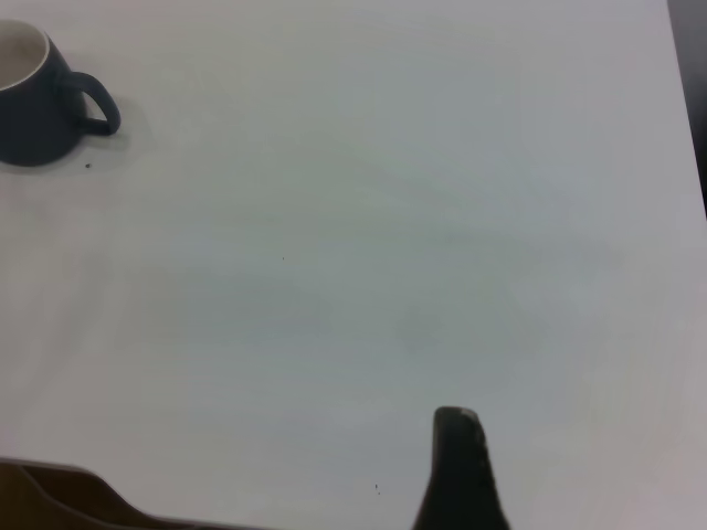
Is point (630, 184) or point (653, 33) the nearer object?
point (630, 184)

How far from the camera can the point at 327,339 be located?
493mm

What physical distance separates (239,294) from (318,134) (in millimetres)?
167

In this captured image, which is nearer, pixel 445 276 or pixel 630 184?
pixel 445 276

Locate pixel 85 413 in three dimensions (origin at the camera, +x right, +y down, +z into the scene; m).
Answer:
(-0.178, 0.097, 0.461)

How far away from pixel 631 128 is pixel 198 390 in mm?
432

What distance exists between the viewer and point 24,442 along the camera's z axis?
0.450m

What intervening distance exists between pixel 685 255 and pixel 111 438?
1.482 ft

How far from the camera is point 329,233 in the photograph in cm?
53.7

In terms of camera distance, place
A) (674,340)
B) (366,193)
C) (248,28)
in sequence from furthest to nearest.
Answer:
(248,28) > (366,193) > (674,340)

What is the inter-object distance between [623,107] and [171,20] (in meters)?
0.427

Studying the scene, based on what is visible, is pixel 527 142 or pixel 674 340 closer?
pixel 674 340

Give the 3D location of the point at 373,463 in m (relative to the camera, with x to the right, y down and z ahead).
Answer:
(0.018, 0.129, 0.452)

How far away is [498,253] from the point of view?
1.749 ft

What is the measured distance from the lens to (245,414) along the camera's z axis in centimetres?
46.4

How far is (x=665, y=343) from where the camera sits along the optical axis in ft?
1.641

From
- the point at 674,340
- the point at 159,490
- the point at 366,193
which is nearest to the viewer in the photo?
the point at 159,490

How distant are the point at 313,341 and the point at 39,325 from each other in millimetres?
198

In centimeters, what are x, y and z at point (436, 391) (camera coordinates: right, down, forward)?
(6.3, 8.6, 47.7)

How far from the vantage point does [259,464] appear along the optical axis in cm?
44.9

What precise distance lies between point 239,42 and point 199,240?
0.714 feet

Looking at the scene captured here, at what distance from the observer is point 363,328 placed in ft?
1.635

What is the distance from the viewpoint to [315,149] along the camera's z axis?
0.577 m
